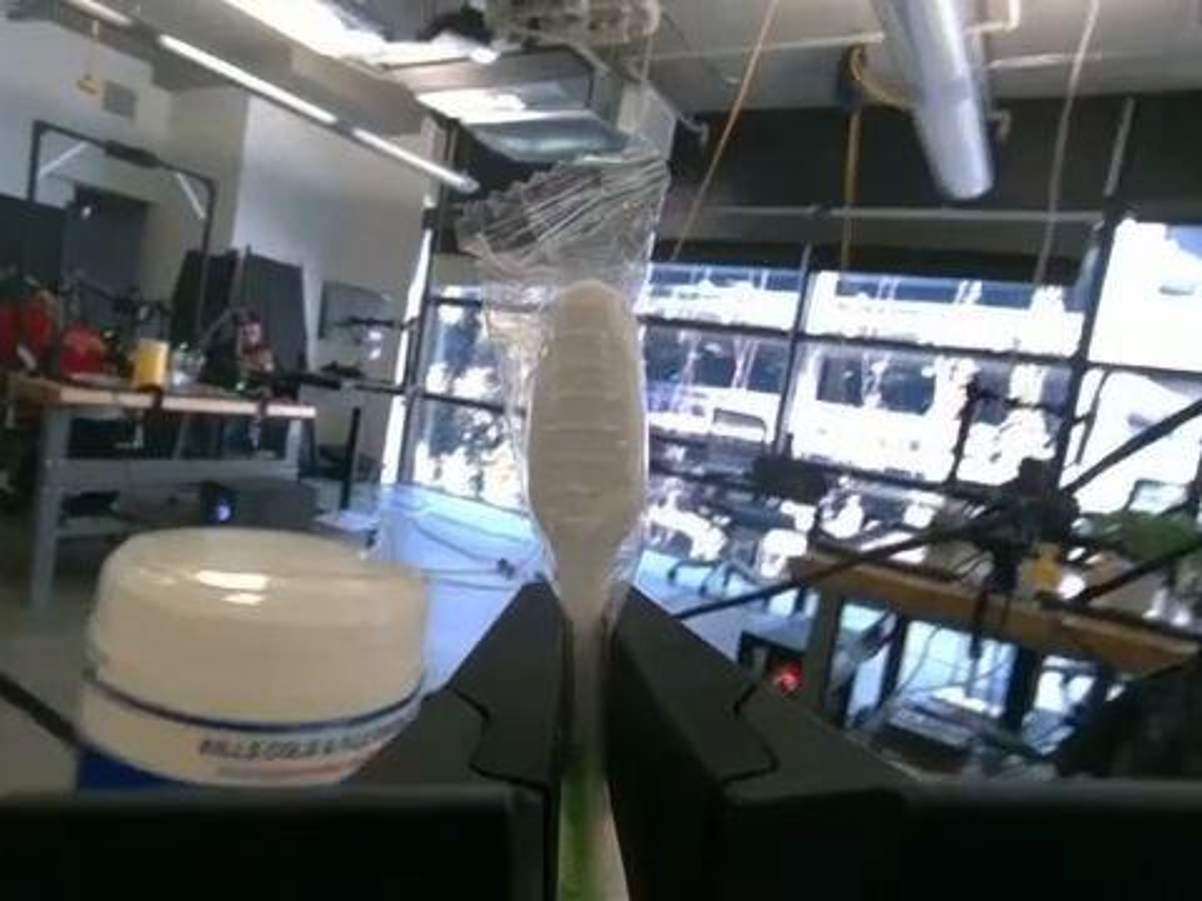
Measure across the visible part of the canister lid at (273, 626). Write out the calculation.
Actual size ≈ 9.7 cm
Edges: (97, 610), (421, 640)
Size in the image = √((421 − 97)² + (640 − 610)²) = 325 px
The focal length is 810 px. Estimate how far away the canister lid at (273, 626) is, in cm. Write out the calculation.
Distance = focal length × actual size ÷ size in the image = 810 × 9.7 ÷ 325 = 24.2 cm
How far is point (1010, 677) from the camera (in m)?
2.653
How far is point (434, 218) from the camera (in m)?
5.464
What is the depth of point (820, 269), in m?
4.357
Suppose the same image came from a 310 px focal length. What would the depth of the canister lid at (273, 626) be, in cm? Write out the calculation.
Distance = focal length × actual size ÷ size in the image = 310 × 9.7 ÷ 325 = 9.3 cm
